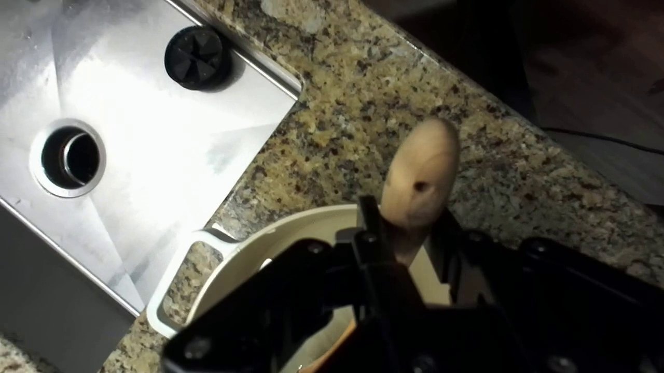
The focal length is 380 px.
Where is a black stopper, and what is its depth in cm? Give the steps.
Pixel: (196, 58)
Edges: (164, 61), (230, 54)
Size in pixels = √((230 − 164)² + (61 − 54)²) = 66 px
Real size ≈ 8.7 cm
Depth = focal length × real size ÷ size in pixels = 380 × 8.7 ÷ 66 = 50.1 cm
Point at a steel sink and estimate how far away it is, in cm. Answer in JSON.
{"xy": [155, 144], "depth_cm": 53.5}
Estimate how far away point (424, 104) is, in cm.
34.1
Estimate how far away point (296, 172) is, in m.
0.35
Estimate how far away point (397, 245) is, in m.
0.16
